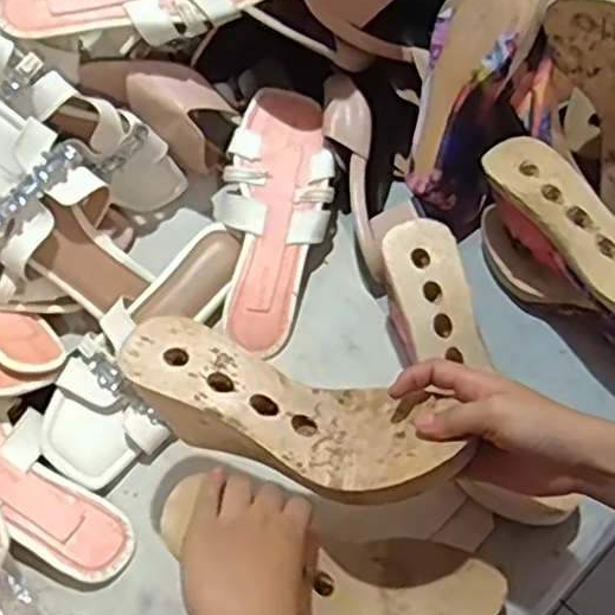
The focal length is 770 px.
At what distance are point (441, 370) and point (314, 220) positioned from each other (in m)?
0.229

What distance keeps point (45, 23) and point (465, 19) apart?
34.1cm

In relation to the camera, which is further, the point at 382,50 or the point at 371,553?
the point at 382,50

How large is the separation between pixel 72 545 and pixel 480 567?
0.296 m

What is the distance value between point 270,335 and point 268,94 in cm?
22.8

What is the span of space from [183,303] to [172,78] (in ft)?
0.647

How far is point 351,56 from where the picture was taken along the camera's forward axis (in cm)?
66.8

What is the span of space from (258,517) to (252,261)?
10.62 inches

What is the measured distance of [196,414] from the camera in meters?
0.491

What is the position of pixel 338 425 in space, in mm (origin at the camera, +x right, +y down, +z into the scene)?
(21, 79, 510)

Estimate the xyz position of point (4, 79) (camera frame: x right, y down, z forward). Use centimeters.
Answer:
(-23.9, -18.0, 62.5)

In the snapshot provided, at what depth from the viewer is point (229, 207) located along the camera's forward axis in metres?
0.691

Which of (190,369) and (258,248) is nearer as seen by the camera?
(190,369)

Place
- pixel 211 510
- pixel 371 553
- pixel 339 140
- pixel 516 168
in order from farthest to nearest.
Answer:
pixel 339 140, pixel 516 168, pixel 371 553, pixel 211 510

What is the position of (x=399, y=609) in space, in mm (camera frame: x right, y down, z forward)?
(63, 204, 517)

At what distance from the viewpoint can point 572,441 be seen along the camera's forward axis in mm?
435

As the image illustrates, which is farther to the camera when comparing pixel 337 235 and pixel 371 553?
pixel 337 235

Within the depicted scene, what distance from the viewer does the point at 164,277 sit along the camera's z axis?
684 millimetres

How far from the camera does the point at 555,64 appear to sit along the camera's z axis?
24.50 inches

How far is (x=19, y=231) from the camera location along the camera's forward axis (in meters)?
0.630

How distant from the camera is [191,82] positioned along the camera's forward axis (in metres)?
0.690

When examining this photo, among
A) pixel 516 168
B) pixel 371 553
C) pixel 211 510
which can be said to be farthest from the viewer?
pixel 516 168

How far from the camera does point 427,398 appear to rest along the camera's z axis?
1.675 feet
